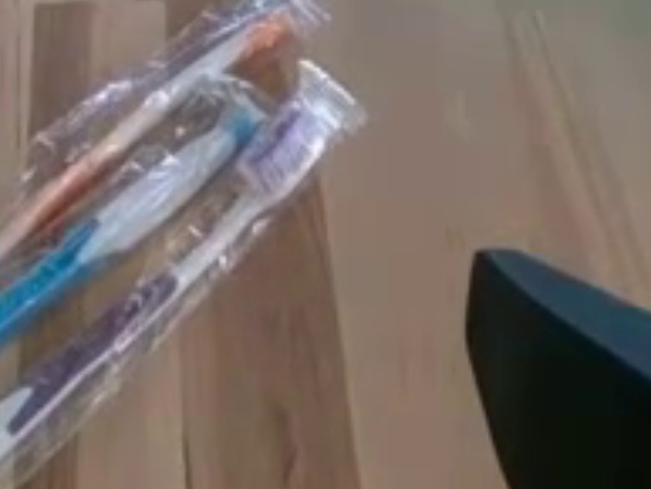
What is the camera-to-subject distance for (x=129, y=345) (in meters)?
0.30

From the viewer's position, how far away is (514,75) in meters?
0.35

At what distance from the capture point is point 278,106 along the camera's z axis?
0.34 metres

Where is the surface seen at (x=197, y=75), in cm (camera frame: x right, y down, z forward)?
(-4.0, -5.3, 34.0)

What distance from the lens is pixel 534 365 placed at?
9.7cm

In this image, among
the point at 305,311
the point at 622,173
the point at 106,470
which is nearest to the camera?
the point at 106,470

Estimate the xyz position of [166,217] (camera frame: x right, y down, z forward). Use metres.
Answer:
(-0.046, -0.008, 0.316)

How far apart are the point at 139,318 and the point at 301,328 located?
0.145ft

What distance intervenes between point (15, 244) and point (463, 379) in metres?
0.13

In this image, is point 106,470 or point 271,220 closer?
point 106,470

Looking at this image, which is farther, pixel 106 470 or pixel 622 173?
pixel 622 173

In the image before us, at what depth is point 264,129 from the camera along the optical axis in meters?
0.33

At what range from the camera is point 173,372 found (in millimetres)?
297

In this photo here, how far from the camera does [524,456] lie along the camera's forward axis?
0.10m

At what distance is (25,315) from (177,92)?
8.6 centimetres

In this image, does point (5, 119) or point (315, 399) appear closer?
point (315, 399)

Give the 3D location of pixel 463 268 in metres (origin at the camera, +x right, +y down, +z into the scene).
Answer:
(0.037, 0.006, 0.322)

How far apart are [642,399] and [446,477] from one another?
21.6 centimetres

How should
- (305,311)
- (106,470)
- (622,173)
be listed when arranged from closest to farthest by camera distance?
(106,470) < (305,311) < (622,173)

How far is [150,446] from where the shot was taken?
287mm

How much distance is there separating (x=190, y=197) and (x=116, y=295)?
0.122 ft

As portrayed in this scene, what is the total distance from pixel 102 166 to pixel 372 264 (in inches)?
3.28

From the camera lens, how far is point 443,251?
32.3 centimetres
